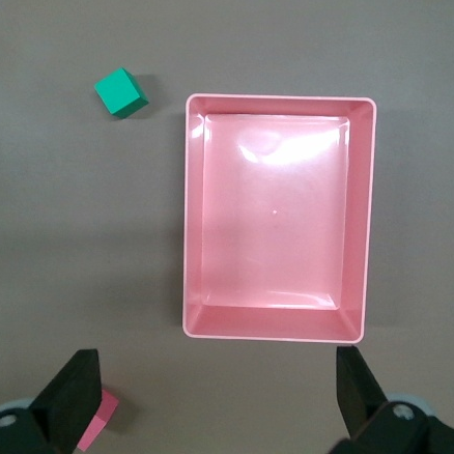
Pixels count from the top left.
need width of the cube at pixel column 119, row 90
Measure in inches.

2.2in

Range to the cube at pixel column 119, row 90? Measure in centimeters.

55.9cm

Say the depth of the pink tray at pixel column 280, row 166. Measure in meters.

0.610m

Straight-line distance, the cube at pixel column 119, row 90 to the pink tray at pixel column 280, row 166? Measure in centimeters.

25.5cm

